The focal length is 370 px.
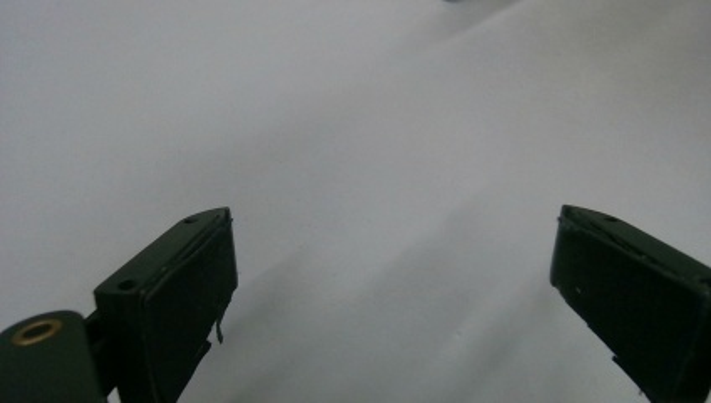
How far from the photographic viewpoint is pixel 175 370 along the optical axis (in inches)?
2.48

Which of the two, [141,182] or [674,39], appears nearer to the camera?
[141,182]

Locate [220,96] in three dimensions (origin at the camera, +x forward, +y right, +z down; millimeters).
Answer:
(157, -58, -45)

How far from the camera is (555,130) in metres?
0.156

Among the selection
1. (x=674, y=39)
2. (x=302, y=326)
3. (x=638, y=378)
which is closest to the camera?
(x=638, y=378)

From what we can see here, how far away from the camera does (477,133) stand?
153 millimetres

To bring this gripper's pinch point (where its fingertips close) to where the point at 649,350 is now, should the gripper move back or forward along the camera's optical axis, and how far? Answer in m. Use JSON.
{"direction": "back", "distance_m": 0.049}

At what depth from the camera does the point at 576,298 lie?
0.270 feet

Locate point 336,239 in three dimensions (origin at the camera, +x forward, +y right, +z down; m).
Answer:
(0.126, -0.007, 0.013)

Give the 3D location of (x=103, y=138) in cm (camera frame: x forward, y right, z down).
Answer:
(14.3, -10.0, -2.5)

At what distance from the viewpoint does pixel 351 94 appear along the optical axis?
0.161 meters

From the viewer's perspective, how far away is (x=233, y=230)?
12.5 cm

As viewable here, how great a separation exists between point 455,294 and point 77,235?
12.8cm

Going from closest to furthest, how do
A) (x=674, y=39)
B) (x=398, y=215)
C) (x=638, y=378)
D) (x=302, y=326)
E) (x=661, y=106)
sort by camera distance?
(x=638, y=378) → (x=302, y=326) → (x=398, y=215) → (x=661, y=106) → (x=674, y=39)

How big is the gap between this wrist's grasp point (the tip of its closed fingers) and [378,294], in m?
0.023

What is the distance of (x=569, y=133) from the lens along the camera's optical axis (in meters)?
0.155

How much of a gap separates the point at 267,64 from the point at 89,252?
10.5cm

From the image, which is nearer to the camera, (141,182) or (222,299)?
(222,299)

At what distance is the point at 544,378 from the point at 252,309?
0.090m

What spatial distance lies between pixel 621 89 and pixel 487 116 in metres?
0.071

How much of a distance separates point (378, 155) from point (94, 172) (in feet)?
0.351

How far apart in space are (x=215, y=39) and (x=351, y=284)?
137mm

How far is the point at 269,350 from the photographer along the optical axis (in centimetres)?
10.7

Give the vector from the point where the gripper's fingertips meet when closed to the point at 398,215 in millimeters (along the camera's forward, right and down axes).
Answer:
(18, 6, -2)

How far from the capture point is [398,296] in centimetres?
11.7

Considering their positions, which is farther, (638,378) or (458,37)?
(458,37)

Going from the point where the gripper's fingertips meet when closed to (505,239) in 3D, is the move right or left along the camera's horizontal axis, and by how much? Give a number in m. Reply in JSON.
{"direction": "right", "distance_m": 0.043}
